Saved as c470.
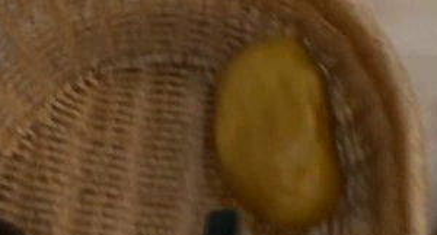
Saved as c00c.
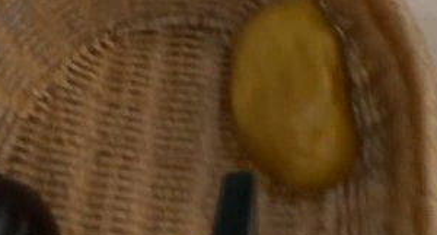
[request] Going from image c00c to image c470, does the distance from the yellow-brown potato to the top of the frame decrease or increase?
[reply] Increase
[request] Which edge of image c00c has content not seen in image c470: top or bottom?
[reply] Bottom
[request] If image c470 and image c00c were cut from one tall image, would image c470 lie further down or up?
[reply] Up
